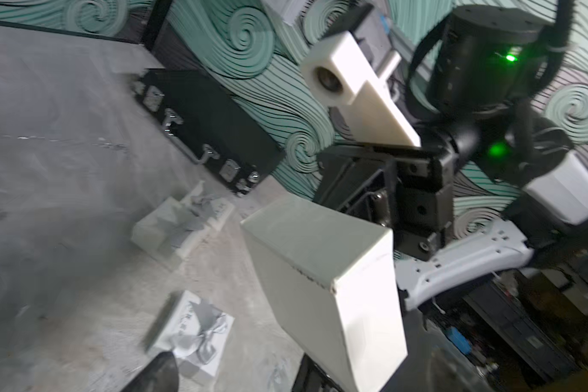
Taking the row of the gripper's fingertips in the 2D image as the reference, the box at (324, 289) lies above it.
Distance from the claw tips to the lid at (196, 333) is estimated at 11 inches.
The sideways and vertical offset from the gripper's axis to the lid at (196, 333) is 5 inches left and 8 inches down.
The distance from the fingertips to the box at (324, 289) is 1 inch.
